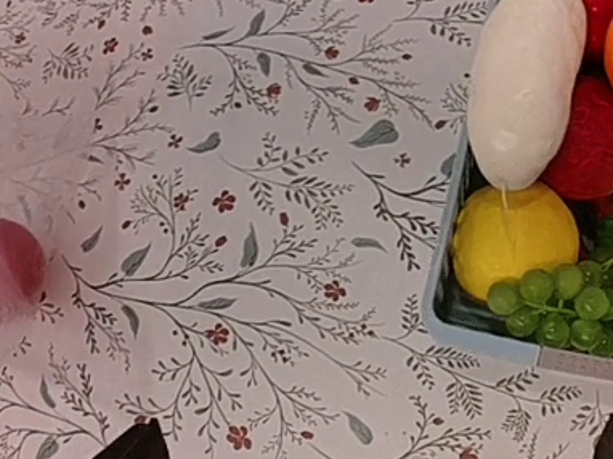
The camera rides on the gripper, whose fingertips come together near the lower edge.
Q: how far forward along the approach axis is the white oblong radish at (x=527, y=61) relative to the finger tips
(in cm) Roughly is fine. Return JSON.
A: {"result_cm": 20}
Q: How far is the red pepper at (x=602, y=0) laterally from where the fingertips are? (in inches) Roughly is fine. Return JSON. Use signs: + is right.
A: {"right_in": 5}
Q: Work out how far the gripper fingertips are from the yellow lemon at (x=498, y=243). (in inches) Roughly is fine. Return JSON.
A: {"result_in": 8}
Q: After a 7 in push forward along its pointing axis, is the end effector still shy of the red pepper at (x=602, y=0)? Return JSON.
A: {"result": true}
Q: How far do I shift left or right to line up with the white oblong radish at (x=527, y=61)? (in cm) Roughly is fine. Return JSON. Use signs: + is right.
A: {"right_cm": 8}
